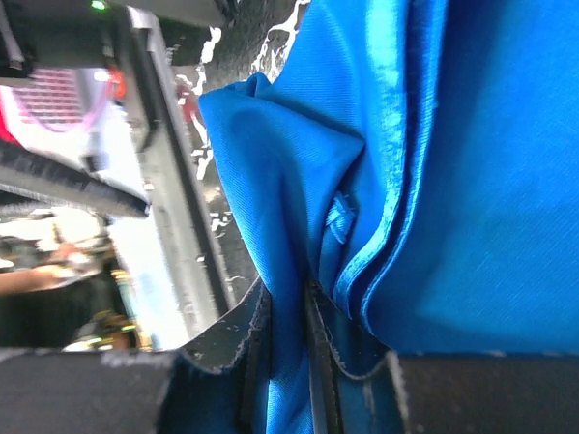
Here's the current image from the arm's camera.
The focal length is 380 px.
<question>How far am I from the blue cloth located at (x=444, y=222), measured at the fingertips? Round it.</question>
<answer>About 3 inches.</answer>
